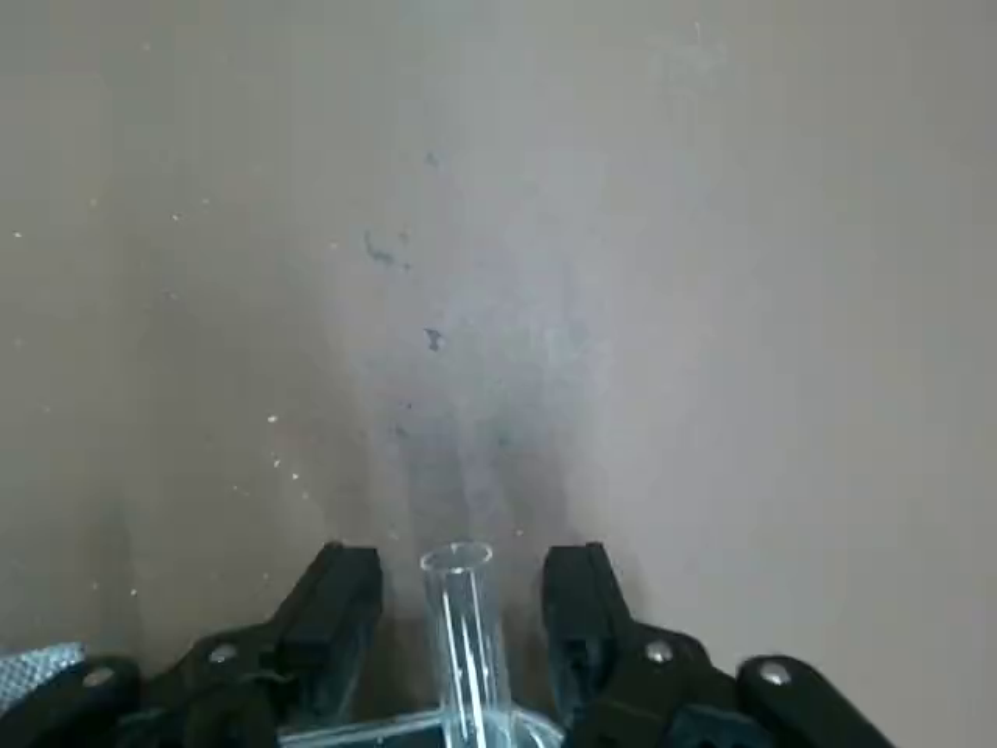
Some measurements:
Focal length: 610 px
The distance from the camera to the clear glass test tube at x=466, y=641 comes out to 18.3 cm.
